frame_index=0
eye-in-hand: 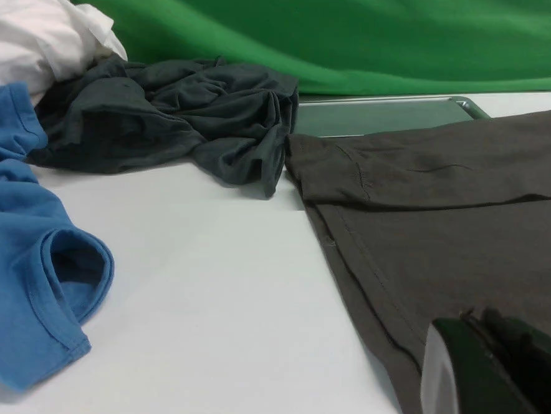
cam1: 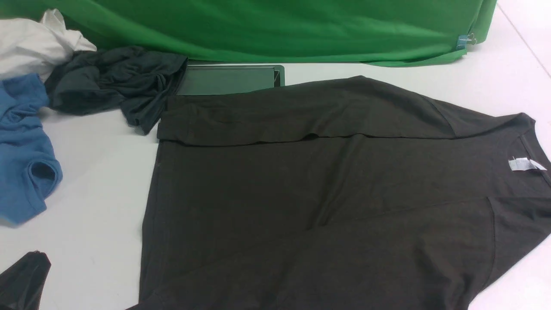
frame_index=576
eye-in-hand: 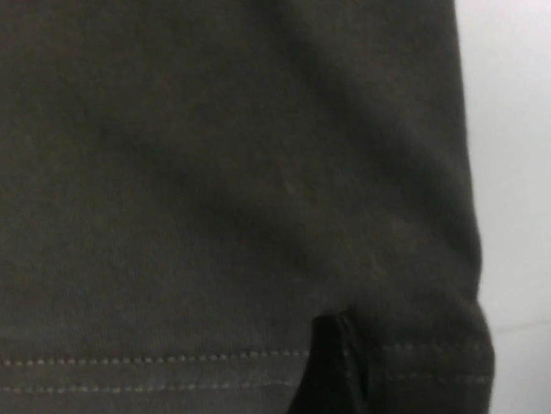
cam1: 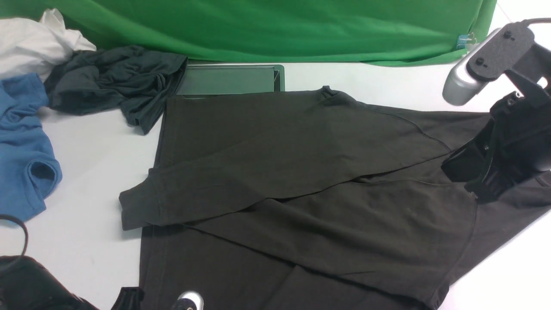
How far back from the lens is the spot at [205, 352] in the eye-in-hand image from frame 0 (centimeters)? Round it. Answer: ~32 cm.
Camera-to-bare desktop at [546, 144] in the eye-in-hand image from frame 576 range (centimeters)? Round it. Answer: ~12 cm.
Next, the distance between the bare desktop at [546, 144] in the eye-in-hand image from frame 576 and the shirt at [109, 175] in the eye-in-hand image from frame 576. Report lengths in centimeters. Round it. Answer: ~9 cm.
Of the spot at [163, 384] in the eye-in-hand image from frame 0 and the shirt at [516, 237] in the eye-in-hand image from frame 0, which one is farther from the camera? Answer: The shirt at [516, 237] in the eye-in-hand image from frame 0.
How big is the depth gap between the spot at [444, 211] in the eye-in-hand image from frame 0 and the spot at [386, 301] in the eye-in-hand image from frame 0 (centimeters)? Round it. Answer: ~9 cm.
